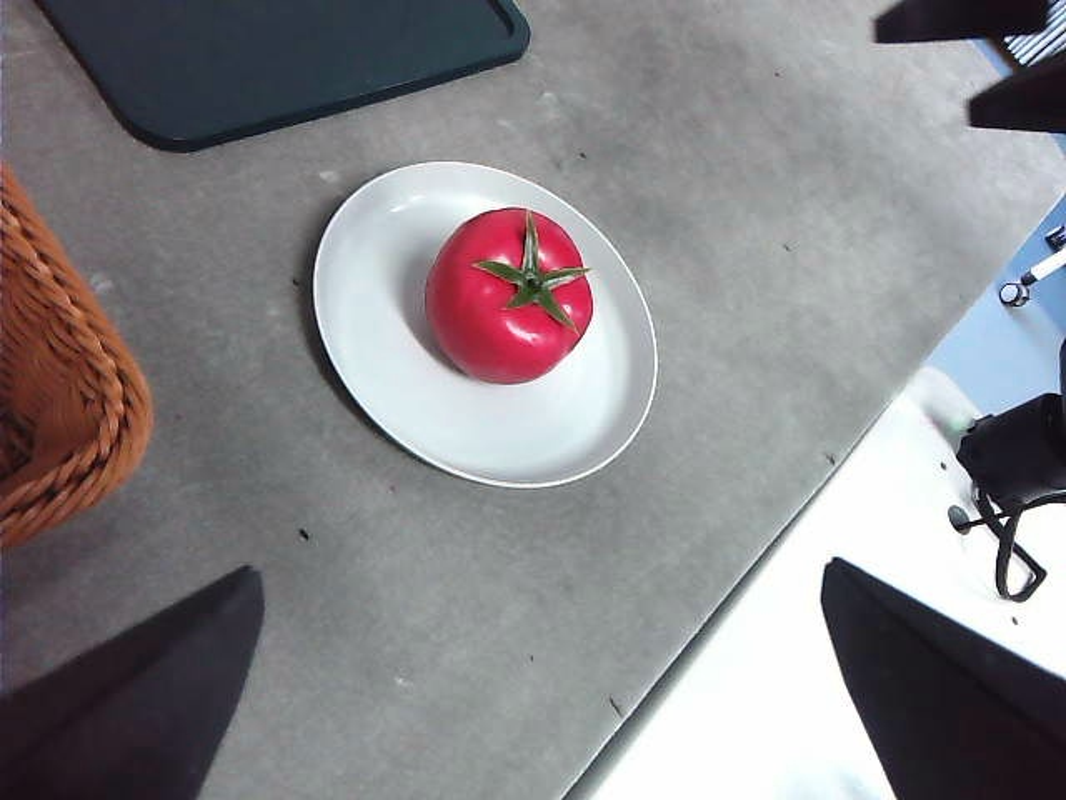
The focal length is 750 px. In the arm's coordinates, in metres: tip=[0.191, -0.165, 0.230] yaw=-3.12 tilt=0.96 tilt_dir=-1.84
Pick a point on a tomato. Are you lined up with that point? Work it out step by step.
Tomato: at (508, 295)
Going straight down, the gripper lands at: (340, 745)
Error right in the image ≈ 0.040 m
Error up in the image ≈ 0.179 m
Image right, in the arm's axes = (cos(yaw), sin(yaw)) = (cos(-3.12), sin(-3.12)) = (-1.000, -0.022)
Image up, in the arm's axes = (-sin(yaw), cos(yaw)) = (0.022, -1.000)
Move = error right × image right + error up × image up = 0.040 × (-1.000, -0.022) + 0.179 × (0.022, -1.000) = (-0.036, -0.180) m
New position = tip + move = (0.191, -0.165) + (-0.036, -0.180) = (0.155, -0.345) m
Distance to move = √((-0.036)² + (-0.180)²) = 0.184 m
Lined up (within 0.02 m)? 0.184 ≥ 0.02, so no
